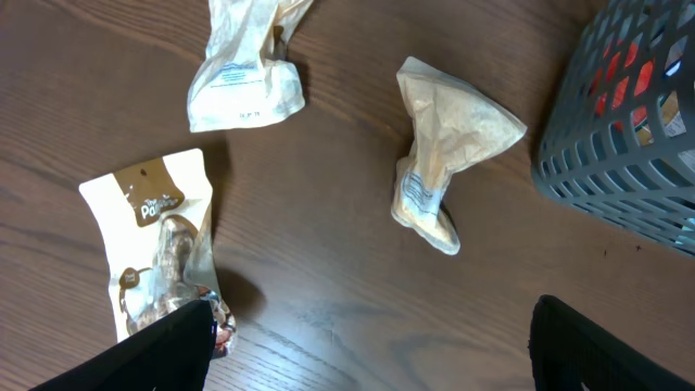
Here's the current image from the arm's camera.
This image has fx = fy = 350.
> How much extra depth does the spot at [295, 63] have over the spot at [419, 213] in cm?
8.0 cm
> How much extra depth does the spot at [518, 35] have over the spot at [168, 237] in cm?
7.6 cm
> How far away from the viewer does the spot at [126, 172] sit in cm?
37.2 cm
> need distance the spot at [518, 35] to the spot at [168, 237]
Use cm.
46.0 cm
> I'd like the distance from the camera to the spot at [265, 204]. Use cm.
39.6 cm
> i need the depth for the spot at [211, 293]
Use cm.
35.0 cm
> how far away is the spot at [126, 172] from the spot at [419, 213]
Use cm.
30.9 cm
